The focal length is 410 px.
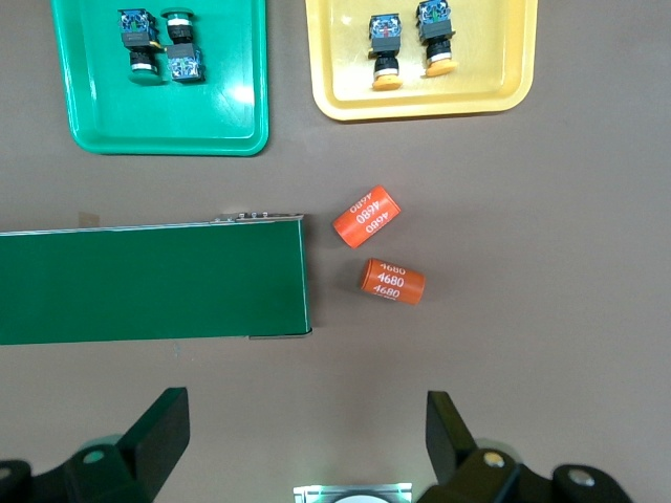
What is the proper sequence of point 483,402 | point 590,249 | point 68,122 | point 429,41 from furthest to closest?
point 483,402, point 590,249, point 68,122, point 429,41

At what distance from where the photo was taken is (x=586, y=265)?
565 millimetres

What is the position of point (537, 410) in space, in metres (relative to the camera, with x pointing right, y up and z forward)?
(0.309, -0.244, 0.625)

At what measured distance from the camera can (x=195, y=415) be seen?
2.107 ft

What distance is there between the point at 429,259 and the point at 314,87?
274 millimetres

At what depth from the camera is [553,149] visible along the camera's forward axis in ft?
1.729

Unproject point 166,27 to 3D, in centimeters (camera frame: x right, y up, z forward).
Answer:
(-21.4, 28.2, 50.1)

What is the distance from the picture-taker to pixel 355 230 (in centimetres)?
52.5

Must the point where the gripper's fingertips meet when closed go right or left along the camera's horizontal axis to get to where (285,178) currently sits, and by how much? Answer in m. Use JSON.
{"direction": "left", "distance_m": 0.060}

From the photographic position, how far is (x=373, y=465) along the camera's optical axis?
0.658 metres

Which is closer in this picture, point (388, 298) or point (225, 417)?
point (388, 298)

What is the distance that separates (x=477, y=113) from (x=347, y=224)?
0.721 feet

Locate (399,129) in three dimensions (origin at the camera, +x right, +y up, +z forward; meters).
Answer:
(0.080, 0.161, 0.527)

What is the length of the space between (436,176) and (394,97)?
0.115m

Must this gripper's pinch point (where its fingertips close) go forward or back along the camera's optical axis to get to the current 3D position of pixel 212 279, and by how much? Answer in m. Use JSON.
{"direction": "forward", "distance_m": 0.348}

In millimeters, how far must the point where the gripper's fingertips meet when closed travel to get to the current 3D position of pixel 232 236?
364

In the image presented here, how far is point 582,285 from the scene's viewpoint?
57.3 centimetres

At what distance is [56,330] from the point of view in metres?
0.530

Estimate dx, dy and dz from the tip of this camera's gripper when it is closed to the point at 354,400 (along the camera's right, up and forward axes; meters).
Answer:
(0.037, -0.169, 0.464)

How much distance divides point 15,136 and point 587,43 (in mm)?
748

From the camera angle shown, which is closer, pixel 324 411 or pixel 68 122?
pixel 68 122

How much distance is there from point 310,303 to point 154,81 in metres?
0.360

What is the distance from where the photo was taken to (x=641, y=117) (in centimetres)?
51.5

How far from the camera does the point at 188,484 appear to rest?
0.677 meters

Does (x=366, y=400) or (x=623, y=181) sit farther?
(x=366, y=400)

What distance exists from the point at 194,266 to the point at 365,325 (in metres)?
0.253

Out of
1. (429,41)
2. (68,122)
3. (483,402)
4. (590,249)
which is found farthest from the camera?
(483,402)
